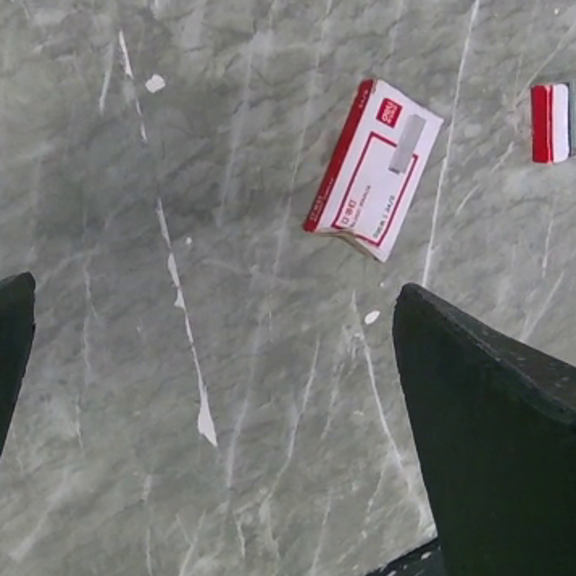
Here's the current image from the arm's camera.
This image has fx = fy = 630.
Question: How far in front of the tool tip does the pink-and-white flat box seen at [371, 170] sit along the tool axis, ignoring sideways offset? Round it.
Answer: 4 in more.

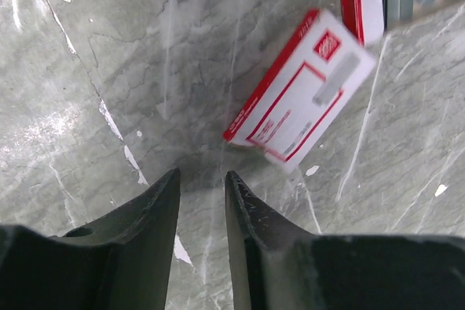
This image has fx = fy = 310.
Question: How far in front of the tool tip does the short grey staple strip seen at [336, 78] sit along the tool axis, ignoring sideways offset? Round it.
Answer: 1 in more.

